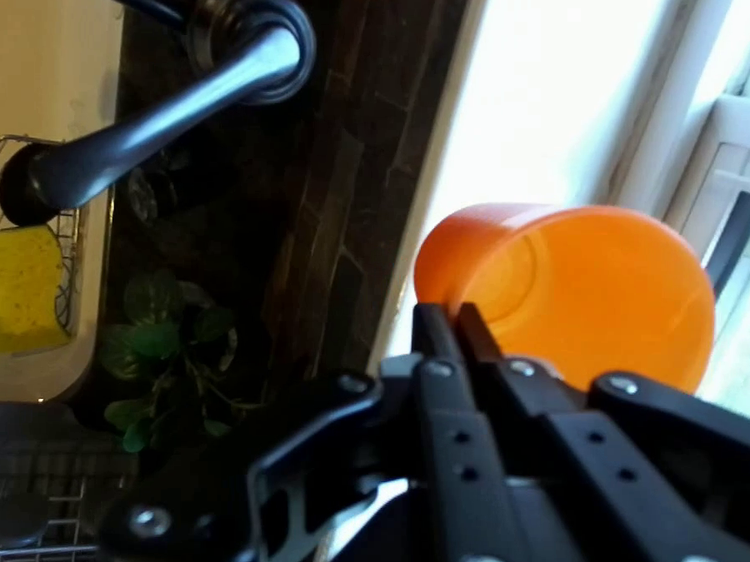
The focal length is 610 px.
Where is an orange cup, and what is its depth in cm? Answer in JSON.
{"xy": [581, 278], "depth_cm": 20.3}
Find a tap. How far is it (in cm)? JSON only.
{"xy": [244, 24], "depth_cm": 24.1}
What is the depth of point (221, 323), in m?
0.476
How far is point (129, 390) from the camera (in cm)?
48.5
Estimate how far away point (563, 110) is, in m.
0.261
